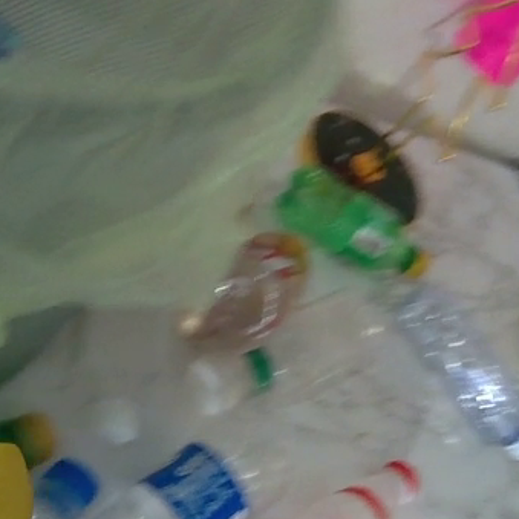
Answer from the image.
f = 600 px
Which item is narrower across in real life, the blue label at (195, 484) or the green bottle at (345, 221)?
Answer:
blue label
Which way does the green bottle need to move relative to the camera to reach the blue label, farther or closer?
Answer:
closer
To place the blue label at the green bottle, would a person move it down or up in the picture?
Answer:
up
